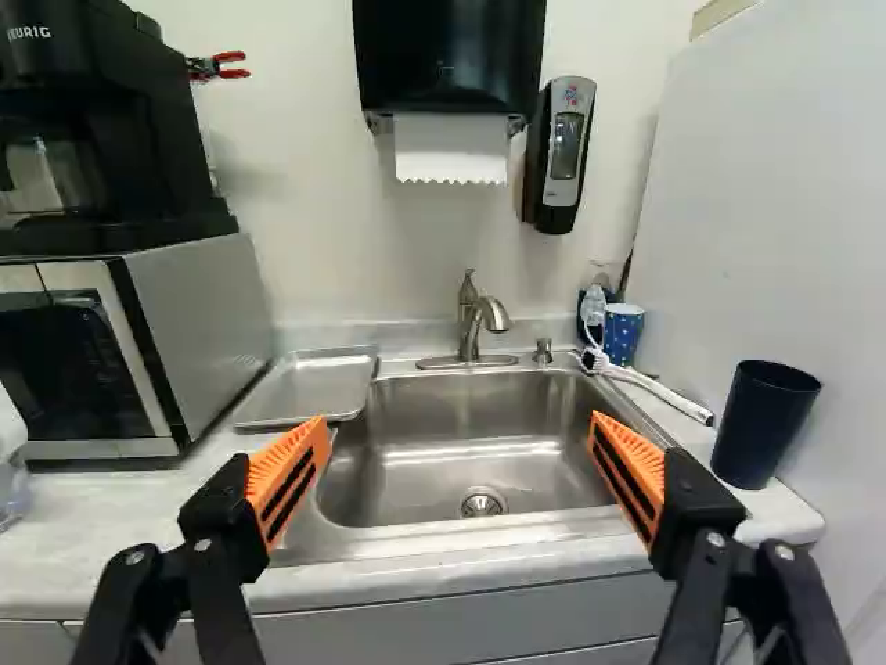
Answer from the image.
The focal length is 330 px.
[request] quick check: the steel sink at <471, 428> or the dark tapered cup at <764, 423> closer to cam? Reply in plain English.
[reply] In this photo, of the steel sink at <471, 428> and the dark tapered cup at <764, 423>, the one closer to the camera is the dark tapered cup.
[request] Compute the depth of the shallow metal tray at <312, 387> in camera coordinates. Reply in plain English.
[reply] The photo places the shallow metal tray at <312, 387> at a depth of 0.725 m.
[request] Measure how far the towel dispenser at <451, 57> and the dark tapered cup at <764, 423> are from each other. Reply in plain English.
[reply] The real-world distance between the towel dispenser at <451, 57> and the dark tapered cup at <764, 423> is approximately 0.678 m.
[request] Depth comparison between the towel dispenser at <451, 57> and the white-handled brush at <663, 395>: which is farther? Reply in plain English.
[reply] Looking at the towel dispenser at <451, 57> and the white-handled brush at <663, 395>, the one further back is the white-handled brush.
[request] From end to end, how long is the dark tapered cup at <764, 423>? Reply in plain English.
[reply] In real life, the dark tapered cup at <764, 423> is about 0.182 m long.
